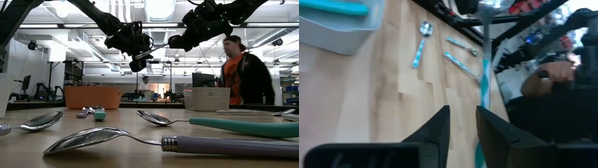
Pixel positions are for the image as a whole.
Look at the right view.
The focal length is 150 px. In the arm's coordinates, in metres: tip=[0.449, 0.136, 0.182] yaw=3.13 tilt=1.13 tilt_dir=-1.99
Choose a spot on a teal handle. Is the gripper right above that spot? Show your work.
Teal handle: pixel (341, 7)
Spot straight below the gripper: (376, 154)
Offset right in the picture ≈ -0.130 m
Offset up in the picture ≈ 0.204 m
Picture right, in the arm's axes = (cos(yaw), sin(yaw)) = (cos(3.13), sin(3.13)) = (-1.000, 0.012)
Picture up, in the arm's axes = (-sin(yaw), cos(yaw)) = (-0.012, -1.000)
Move = offset right × picture right + offset up × picture up = -0.130 × (-1.000, 0.012) + 0.204 × (-0.012, -1.000) = (0.128, -0.206) m
New position = tip + move = (0.449, 0.136) + (0.128, -0.206) = (0.577, -0.070) m
Length of the move = √(0.128² + (-0.206)²) = 0.243 m
Lined up (within 0.02 m)? 0.243 ≥ 0.02, so no
